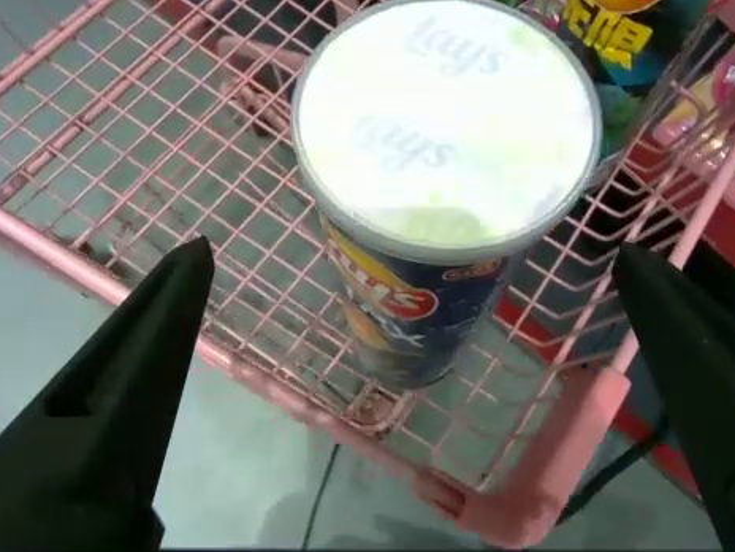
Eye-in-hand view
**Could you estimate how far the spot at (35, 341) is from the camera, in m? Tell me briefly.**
The spot at (35, 341) has a depth from the camera of 0.896 m.

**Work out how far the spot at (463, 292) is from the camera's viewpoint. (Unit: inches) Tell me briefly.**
From the lens, the spot at (463, 292) is about 5.0 in away.

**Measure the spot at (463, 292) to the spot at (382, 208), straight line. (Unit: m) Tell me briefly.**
The Euclidean distance from the spot at (463, 292) to the spot at (382, 208) measures 0.035 m.

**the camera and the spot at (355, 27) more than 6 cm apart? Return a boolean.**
True

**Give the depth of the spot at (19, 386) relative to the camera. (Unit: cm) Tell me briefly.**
The z-distance from the camera to the spot at (19, 386) is 87.8 cm.

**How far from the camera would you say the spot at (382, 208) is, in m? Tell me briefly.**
The spot at (382, 208) has a depth from the camera of 0.104 m.

